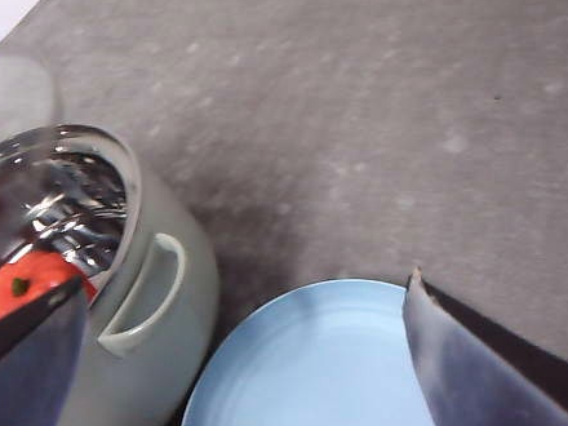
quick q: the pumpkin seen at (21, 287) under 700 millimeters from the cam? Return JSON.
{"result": true}
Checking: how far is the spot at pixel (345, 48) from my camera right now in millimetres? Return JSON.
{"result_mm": 584}
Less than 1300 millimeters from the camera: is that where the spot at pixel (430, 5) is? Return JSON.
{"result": true}
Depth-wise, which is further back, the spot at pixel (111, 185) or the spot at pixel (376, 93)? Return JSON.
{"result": "spot at pixel (376, 93)"}
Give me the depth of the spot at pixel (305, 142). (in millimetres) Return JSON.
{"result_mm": 524}
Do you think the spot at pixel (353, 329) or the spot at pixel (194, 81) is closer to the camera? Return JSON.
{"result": "spot at pixel (353, 329)"}
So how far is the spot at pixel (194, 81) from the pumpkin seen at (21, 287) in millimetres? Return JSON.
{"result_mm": 339}
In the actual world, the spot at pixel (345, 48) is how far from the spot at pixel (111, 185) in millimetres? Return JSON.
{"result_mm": 286}
